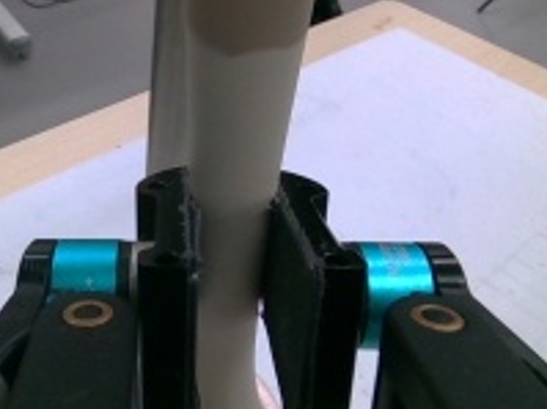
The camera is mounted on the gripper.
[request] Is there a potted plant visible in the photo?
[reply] No, there is no potted plant visible in the photo.
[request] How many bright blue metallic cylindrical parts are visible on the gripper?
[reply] There are two bright blue metallic cylindrical parts visible on the gripper.
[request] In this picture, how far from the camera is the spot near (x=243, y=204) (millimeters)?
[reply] About 88 mm
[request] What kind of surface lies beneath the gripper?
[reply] The surface is a flat tabletop with a light wooden border and a white covering.
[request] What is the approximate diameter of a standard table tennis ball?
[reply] A standard table tennis ball is approximately 40 millimetres in diameter.
